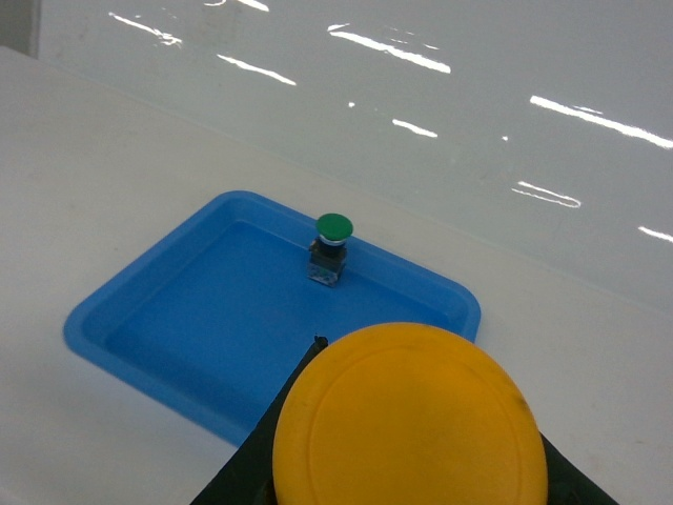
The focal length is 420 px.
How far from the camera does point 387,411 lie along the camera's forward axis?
62 millimetres

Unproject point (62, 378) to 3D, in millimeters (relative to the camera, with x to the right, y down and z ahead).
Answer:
(-232, 98, 349)

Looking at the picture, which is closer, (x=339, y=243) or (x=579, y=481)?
(x=579, y=481)

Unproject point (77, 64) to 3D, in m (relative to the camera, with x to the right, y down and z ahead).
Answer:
(-0.449, -0.331, 0.713)

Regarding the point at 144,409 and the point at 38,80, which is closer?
the point at 144,409

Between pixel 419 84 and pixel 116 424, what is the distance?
0.507 m

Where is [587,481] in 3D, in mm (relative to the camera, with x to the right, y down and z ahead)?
(36, 32, 61)

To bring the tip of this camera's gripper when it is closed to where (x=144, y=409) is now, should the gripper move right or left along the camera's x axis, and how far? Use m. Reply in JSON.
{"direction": "left", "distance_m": 0.170}

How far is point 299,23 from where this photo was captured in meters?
0.577

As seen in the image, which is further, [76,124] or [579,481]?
[76,124]

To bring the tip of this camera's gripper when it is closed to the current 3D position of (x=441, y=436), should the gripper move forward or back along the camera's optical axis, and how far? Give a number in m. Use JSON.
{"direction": "back", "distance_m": 0.041}

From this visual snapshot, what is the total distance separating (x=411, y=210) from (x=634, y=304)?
1.066 feet

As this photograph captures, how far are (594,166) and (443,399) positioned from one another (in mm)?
570

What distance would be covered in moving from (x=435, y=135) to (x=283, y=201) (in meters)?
0.225

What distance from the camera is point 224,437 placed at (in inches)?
12.72

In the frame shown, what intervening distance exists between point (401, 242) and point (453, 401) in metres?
0.511

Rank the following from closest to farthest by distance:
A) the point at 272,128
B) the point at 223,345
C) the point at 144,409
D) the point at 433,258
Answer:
the point at 144,409, the point at 223,345, the point at 433,258, the point at 272,128

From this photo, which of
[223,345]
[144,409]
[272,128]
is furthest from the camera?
[272,128]

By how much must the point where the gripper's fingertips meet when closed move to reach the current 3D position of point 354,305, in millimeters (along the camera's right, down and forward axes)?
(4, 27, 358)

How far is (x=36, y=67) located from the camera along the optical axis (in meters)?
0.731

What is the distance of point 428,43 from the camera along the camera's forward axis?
53.5cm

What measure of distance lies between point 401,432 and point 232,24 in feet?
2.230

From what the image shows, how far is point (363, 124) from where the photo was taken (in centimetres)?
59.2

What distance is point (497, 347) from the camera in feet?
1.519

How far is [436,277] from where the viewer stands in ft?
1.571

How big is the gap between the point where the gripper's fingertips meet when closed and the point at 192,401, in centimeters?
28.0

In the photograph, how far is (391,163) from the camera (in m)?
0.596
